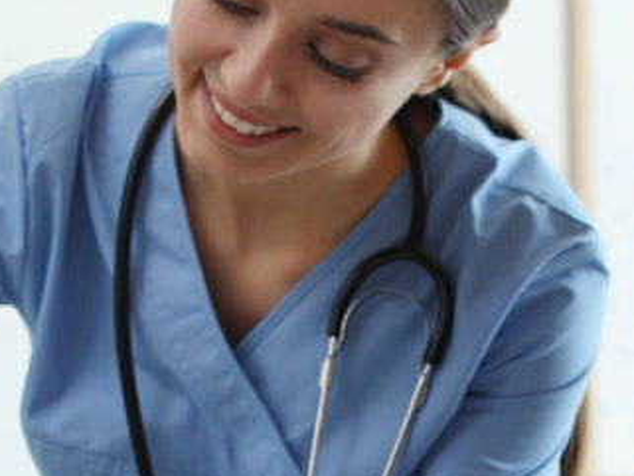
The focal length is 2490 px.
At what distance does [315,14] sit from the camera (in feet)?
4.67

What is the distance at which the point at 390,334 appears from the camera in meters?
1.66

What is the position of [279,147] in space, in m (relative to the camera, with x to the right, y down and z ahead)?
(-0.02, -0.05, 1.48)

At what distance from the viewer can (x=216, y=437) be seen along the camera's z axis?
5.55ft

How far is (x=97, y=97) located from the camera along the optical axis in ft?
5.66

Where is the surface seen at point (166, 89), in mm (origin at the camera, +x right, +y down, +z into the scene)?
(-103, -101, 1699)

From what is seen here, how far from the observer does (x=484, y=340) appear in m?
1.63

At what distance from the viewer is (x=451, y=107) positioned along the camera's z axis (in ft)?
5.63

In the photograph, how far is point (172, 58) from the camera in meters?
1.51

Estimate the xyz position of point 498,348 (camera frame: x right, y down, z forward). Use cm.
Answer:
(12, 7, 165)

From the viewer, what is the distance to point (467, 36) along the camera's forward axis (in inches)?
59.2

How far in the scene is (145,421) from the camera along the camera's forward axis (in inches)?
66.9
